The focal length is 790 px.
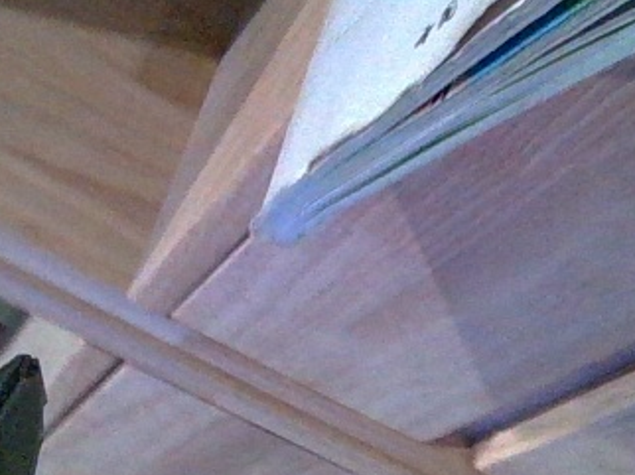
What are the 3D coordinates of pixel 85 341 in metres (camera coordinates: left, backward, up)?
(0.103, -0.349, -0.046)

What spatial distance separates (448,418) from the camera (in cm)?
35.6

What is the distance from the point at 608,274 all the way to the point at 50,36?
271 mm

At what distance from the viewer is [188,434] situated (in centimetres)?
40.0

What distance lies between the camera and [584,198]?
0.247 metres

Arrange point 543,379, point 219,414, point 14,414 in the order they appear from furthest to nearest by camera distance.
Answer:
1. point 219,414
2. point 543,379
3. point 14,414

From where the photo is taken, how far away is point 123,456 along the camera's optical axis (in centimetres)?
43.3

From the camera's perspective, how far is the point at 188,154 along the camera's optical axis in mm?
375

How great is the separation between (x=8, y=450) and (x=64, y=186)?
0.255 m

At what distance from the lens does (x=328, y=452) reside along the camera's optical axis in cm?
38.5

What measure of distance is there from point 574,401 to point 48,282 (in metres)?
0.224

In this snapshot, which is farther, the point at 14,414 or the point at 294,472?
the point at 294,472

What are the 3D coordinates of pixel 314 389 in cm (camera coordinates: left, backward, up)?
(0.2, -35.4, -6.8)

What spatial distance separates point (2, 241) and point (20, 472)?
224 mm

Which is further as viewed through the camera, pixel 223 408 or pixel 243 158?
pixel 223 408

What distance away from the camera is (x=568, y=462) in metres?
0.371

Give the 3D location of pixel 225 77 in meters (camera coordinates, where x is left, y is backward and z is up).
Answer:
(0.048, -0.407, 0.084)

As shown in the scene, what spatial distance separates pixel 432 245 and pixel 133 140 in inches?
6.56

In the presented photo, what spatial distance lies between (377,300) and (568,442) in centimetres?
12.7

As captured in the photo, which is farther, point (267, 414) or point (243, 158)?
point (267, 414)

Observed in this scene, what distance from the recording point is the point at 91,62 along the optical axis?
37.9 centimetres

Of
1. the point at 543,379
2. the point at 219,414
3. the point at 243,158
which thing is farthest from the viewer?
the point at 219,414

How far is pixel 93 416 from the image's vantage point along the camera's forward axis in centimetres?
40.3
